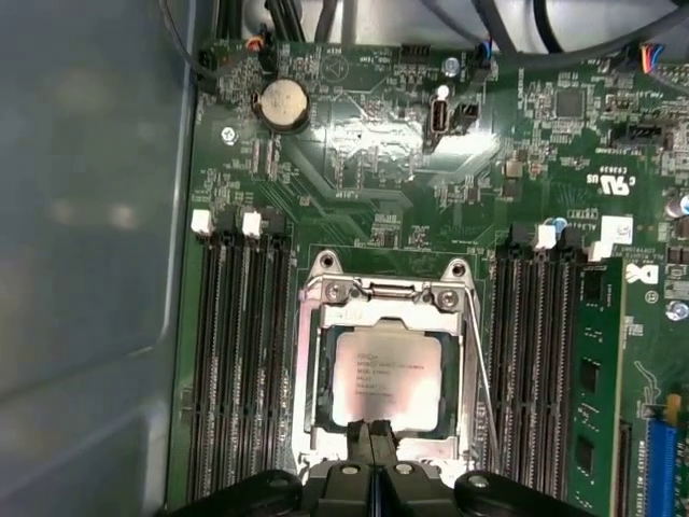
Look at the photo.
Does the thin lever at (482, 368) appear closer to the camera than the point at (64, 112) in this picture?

No

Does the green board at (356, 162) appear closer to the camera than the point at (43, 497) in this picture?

No

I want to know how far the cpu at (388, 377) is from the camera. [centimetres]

Around 17.3cm

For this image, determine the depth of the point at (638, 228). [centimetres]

Around 18.0cm

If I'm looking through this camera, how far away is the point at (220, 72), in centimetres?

Around 17.5cm

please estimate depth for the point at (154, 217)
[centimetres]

Around 16.3cm

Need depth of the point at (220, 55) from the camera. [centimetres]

Around 18.8cm

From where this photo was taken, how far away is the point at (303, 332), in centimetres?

Around 18.0cm

